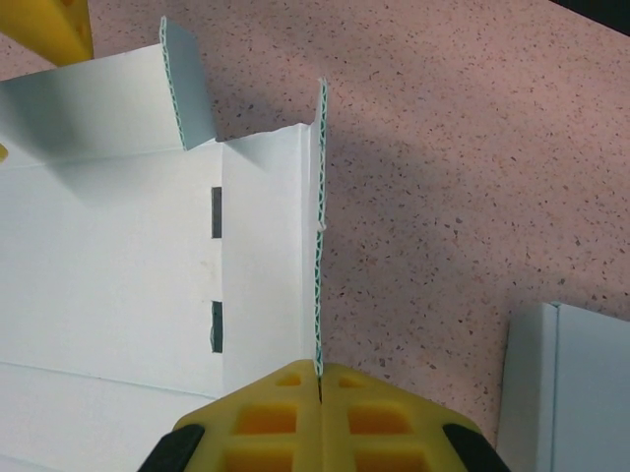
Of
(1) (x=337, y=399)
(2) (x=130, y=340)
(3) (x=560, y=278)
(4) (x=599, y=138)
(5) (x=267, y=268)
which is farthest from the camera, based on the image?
(4) (x=599, y=138)

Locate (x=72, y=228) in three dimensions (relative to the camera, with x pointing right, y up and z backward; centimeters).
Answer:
(-11.4, 0.5, -17.8)

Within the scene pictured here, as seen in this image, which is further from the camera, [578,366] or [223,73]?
[223,73]

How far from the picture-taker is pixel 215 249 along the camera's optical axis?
15.2 centimetres

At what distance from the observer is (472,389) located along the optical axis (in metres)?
0.210

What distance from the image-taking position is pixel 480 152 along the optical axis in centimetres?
27.6

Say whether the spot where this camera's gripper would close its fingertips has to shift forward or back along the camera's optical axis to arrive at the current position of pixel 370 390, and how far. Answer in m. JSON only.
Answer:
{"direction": "back", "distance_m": 0.018}

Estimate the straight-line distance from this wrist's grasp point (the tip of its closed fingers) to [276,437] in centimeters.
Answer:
3.4

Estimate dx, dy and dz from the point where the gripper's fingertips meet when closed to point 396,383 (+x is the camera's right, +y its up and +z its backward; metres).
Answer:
(0.042, -0.044, -0.117)

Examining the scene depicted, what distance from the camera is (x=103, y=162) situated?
0.174m

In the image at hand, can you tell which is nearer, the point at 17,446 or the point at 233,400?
the point at 233,400

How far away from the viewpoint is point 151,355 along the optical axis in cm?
16.1

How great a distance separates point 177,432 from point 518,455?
0.176 meters

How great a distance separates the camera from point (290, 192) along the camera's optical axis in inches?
5.56

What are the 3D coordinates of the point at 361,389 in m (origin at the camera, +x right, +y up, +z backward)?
(0.009, -0.030, -0.076)

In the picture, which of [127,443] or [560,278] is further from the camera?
[560,278]

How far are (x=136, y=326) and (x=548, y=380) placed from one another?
18.4cm

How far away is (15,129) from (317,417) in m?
0.203

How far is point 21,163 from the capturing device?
0.190m

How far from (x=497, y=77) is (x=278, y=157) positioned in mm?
250

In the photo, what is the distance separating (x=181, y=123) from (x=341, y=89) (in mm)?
183

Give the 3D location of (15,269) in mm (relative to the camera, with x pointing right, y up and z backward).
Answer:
(-148, -15, -187)

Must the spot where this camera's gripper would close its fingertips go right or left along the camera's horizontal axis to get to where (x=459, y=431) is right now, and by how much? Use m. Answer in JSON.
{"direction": "right", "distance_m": 0.021}

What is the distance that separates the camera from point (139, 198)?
0.545ft

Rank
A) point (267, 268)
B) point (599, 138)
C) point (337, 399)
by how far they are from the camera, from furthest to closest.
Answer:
point (599, 138) > point (267, 268) > point (337, 399)

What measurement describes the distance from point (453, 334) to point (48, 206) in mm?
223

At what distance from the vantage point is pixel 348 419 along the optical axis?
0.219ft
